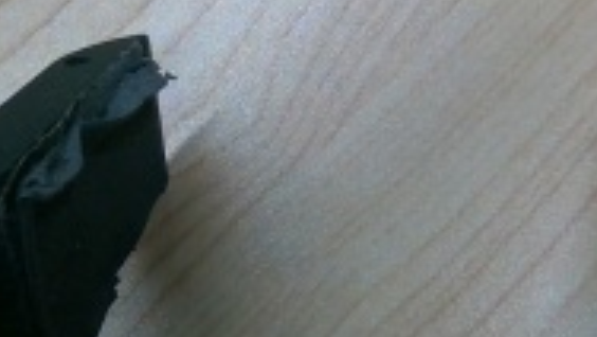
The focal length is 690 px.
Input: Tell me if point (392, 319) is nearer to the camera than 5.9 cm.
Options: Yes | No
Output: No
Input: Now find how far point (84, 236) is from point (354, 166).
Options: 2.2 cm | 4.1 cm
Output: 4.1 cm
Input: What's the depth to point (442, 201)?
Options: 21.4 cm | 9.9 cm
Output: 9.9 cm
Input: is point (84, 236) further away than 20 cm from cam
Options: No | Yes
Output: No
